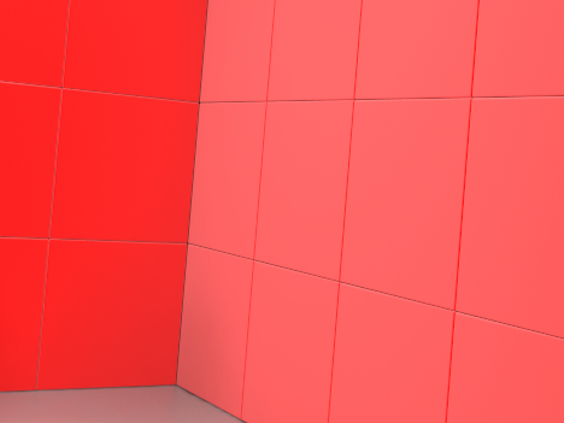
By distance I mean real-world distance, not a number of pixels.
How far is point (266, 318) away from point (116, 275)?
0.67 metres

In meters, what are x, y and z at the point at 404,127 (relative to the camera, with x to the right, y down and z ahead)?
(0.31, -0.21, 2.70)

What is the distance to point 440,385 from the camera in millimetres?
2537

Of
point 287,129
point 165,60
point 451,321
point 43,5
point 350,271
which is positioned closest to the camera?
point 451,321

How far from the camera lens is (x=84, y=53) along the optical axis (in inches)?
140

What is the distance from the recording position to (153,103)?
3692 millimetres

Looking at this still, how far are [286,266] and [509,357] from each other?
99cm

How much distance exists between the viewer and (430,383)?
8.43 feet

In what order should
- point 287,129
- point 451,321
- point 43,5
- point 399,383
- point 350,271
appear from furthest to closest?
1. point 43,5
2. point 287,129
3. point 350,271
4. point 399,383
5. point 451,321

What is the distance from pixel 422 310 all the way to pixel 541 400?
444mm

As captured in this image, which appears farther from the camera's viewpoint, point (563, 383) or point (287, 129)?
point (287, 129)

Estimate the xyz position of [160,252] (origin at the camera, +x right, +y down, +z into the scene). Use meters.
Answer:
(-0.42, 0.14, 3.75)

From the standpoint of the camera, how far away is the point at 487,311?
240 centimetres

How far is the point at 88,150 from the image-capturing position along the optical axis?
3592 millimetres

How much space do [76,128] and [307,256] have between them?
38.8 inches

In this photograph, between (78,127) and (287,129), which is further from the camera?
(78,127)

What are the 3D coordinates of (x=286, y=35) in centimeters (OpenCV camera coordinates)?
(1, -54, 326)

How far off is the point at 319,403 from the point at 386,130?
0.79m

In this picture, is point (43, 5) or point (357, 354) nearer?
point (357, 354)

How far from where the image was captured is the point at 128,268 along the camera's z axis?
3.70 meters

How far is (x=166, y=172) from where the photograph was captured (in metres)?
3.74

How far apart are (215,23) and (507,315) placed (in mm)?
1775

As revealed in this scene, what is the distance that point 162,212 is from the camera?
3.74 metres
